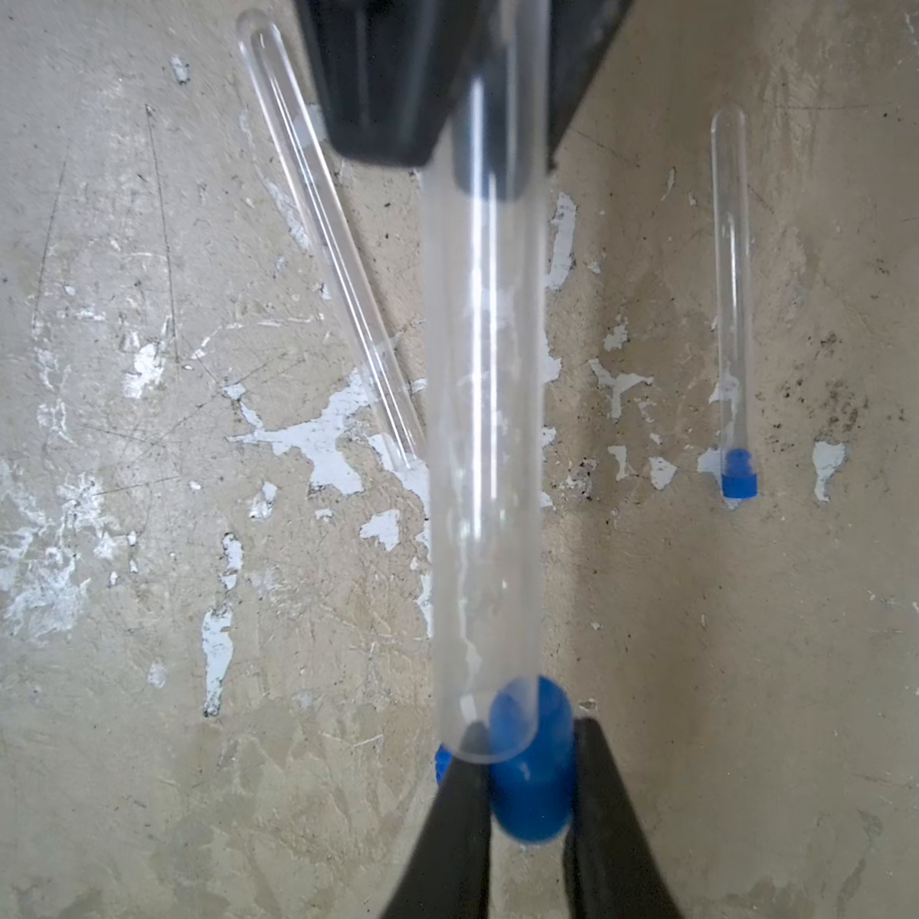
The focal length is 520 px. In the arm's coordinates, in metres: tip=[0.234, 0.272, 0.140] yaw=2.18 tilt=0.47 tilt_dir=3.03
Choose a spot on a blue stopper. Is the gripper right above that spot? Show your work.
Blue stopper: at (531, 788)
Going straight down, the gripper lands at: (527, 751)
Offset right in the image ≈ -0.005 m
Offset up in the image ≈ 0.006 m (measured parallel to the ground, though from here the point appears below the landing spot)
Image right, in the arm's axes = (cos(yaw), sin(yaw)) = (cos(2.18), sin(2.18)) = (-0.572, 0.820)
Image up, in the arm's axes = (-sin(yaw), cos(yaw)) = (-0.820, -0.572)
Move = offset right × image right + offset up × image up = -0.005 × (-0.572, 0.820) + 0.006 × (-0.820, -0.572) = (-0.002, -0.008) m
Target = tip + move = (0.234, 0.272) + (-0.002, -0.008) = (0.232, 0.264) m
Distance to move = √((-0.002)² + (-0.008)²) = 0.008 m
Lined up (within 0.02 m)? 0.008 < 0.02, so yes
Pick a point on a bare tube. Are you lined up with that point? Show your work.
Bare tube: at (337, 238)
Going straight down, the gripper lands at: (527, 751)
Offset right in the image ≈ -0.033 m
Offset up in the image ≈ 0.114 m
Image right, in the arm's axes = (cos(yaw), sin(yaw)) = (cos(2.18), sin(2.18)) = (-0.572, 0.820)
Image up, in the arm's axes = (-sin(yaw), cos(yaw)) = (-0.820, -0.572)
Move = offset right × image right + offset up × image up = -0.033 × (-0.572, 0.820) + 0.114 × (-0.820, -0.572) = (-0.075, -0.092) m
Target = tip + move = (0.234, 0.272) + (-0.075, -0.092) = (0.159, 0.180) m
Distance to move = √((-0.075)² + (-0.092)²) = 0.119 m
Lined up (within 0.02 m)? 0.119 ≥ 0.02, so no
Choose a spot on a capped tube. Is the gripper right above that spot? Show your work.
Capped tube: at (730, 279)
Going straight down, the gripper lands at: (527, 751)
Offset right in the image ≈ 0.139 m
Offset up in the image ≈ 0.109 m
Image right, in the arm's axes = (cos(yaw), sin(yaw)) = (cos(2.18), sin(2.18)) = (-0.572, 0.820)
Image up, in the arm's axes = (-sin(yaw), cos(yaw)) = (-0.820, -0.572)
Move = offset right × image right + offset up × image up = 0.139 × (-0.572, 0.820) + 0.109 × (-0.820, -0.572) = (-0.169, 0.052) m
Target = tip + move = (0.234, 0.272) + (-0.169, 0.052) = (0.065, 0.324) m
Distance to move = √((-0.169)² + 0.052²) = 0.177 m
Lined up (within 0.02 m)? 0.177 ≥ 0.02, so no
